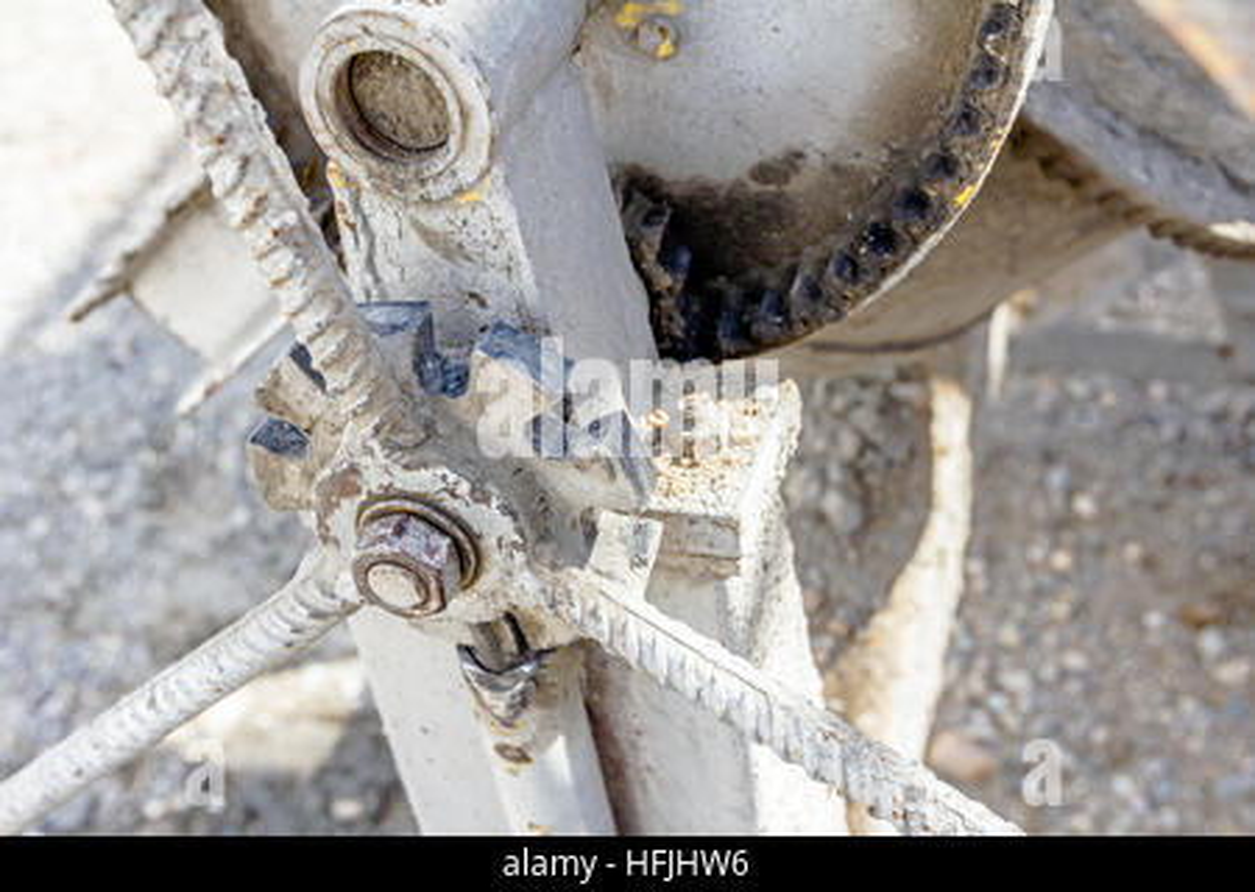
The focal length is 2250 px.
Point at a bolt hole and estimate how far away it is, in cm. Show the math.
Location: (394, 107)
Opposite edges: (350, 62), (439, 149)
Size in pixels = sqrt((439 - 350)^2 + (149 - 62)^2) = 124 px
Physical size: about 3.1 cm
Depth = focal length * physical size / size in pixels = 2250 * 3.1 / 124 = 56.2 cm
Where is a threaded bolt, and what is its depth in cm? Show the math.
Location: (405, 564)
Opposite edges: (358, 533), (453, 595)
Size in pixels = sqrt((453 - 358)^2 + (595 - 533)^2) = 113 px
Physical size: about 2.9 cm
Depth = focal length * physical size / size in pixels = 2250 * 2.9 / 113 = 57.7 cm
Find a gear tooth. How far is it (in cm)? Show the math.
Location: (522, 360)
Opposite edges: (478, 341), (564, 386)
Size in pixels = sqrt((564 - 478)^2 + (386 - 341)^2) = 97 px
Physical size: about 2.5 cm
Depth = focal length * physical size / size in pixels = 2250 * 2.5 / 97 = 58.0 cm
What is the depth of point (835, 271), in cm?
66.1
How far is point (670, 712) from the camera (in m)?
0.70
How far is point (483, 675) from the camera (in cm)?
64.2
